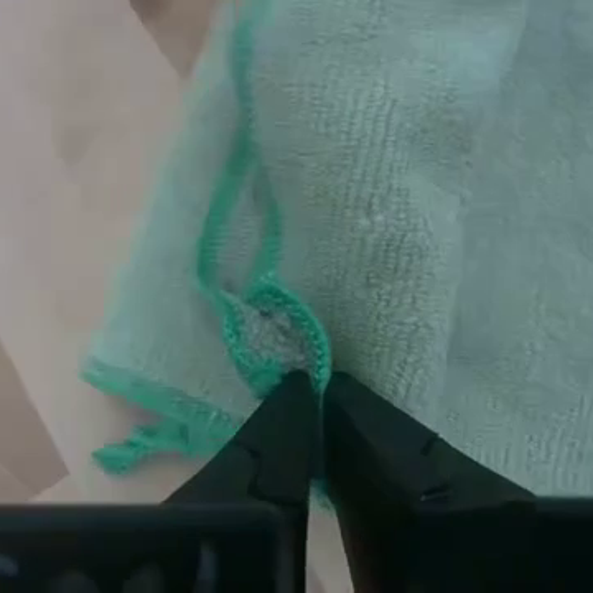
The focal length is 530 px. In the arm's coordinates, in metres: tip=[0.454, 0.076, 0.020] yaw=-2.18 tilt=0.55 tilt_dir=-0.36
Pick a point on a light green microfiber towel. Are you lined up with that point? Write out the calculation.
Light green microfiber towel: pixel (417, 231)
Where the gripper would land: (321, 390)
Offset right in the picture ≈ 0.023 m
Offset up in the picture ≈ 0.035 m
Picture right, in the arm's axes = (cos(yaw), sin(yaw)) = (cos(-2.18), sin(-2.18)) = (-0.572, -0.820)
Picture up, in the arm's axes = (-sin(yaw), cos(yaw)) = (0.820, -0.572)
Move = offset right × picture right + offset up × picture up = 0.023 × (-0.572, -0.820) + 0.035 × (0.820, -0.572) = (0.016, -0.039) m
Target = tip + move = (0.454, 0.076) + (0.016, -0.039) = (0.470, 0.037) m
Length of the move = √(0.016² + (-0.039)²) = 0.042 m
Lined up (within 0.02 m)? 0.042 ≥ 0.02, so no
